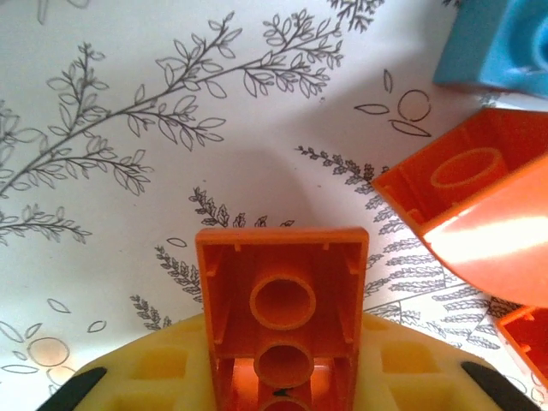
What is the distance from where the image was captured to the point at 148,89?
0.077 meters

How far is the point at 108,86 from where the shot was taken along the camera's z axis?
7.6 centimetres

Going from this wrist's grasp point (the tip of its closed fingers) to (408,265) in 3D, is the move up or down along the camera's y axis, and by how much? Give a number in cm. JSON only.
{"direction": "up", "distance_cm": 1.8}

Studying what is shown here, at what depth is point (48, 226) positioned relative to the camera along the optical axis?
88 mm

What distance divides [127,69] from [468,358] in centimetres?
9.4

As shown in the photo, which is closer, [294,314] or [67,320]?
[294,314]

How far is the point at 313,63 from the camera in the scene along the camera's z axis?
74 millimetres

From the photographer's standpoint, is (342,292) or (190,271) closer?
(342,292)

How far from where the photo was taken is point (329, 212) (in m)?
0.085

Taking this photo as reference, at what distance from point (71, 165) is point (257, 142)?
0.155 feet

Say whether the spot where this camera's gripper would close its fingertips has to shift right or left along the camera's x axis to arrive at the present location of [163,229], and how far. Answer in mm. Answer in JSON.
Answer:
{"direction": "left", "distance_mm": 32}

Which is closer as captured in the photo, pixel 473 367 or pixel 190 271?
pixel 473 367

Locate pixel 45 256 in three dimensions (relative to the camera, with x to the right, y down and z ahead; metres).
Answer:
(-0.064, 0.014, 0.091)

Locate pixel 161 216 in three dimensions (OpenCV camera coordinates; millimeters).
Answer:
(-30, 3, 87)

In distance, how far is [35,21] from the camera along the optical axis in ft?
0.238

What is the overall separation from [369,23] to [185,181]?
2.19 inches

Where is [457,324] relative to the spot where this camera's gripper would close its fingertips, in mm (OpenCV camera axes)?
(50, 0, 2)

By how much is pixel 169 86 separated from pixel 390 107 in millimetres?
51

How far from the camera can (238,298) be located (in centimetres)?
7.6

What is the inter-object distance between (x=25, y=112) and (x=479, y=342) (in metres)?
0.137

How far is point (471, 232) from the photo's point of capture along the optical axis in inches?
2.07

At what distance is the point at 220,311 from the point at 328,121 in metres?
0.049

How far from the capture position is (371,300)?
0.094 metres

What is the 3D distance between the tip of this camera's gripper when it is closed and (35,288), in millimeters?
72

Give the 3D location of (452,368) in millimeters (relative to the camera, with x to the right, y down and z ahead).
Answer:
(33, 30, 61)
